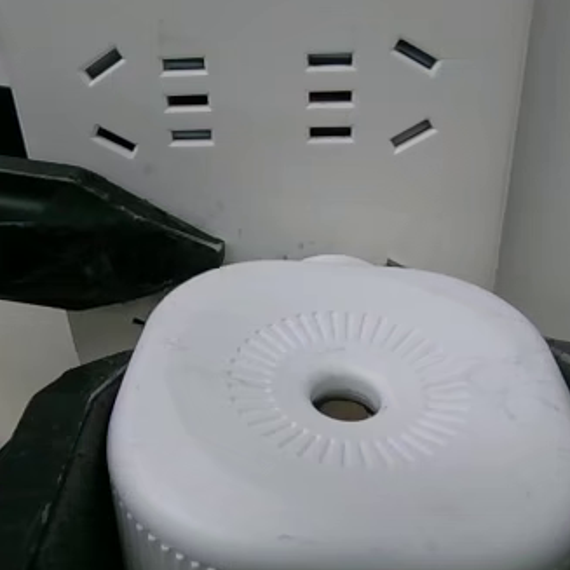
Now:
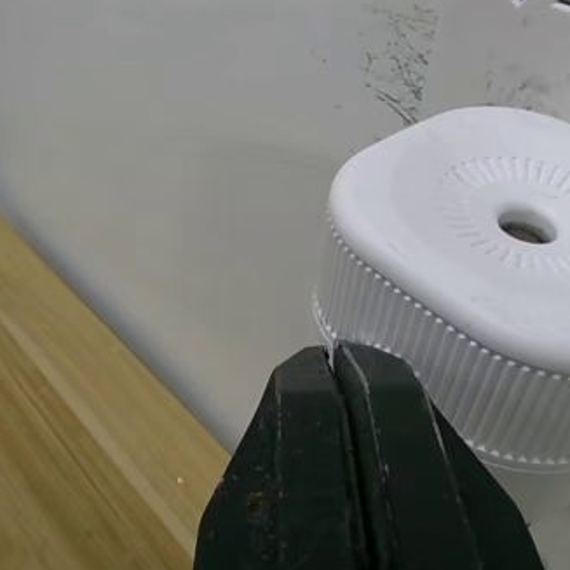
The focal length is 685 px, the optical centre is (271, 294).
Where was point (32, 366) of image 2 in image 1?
out of view
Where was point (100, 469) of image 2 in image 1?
out of view
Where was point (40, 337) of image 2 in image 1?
out of view
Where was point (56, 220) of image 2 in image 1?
out of view
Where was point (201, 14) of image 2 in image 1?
out of view
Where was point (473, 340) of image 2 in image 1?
moved
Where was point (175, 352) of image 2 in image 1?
out of view
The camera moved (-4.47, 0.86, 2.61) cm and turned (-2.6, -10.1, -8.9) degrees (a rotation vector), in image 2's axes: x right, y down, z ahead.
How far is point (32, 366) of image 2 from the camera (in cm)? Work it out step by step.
Match in image 1: out of view, so can't triangulate
Depth by eye: about 41.8 cm
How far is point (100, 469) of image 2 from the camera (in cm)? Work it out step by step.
Match in image 1: out of view, so can't triangulate
Depth by eye: about 36.2 cm
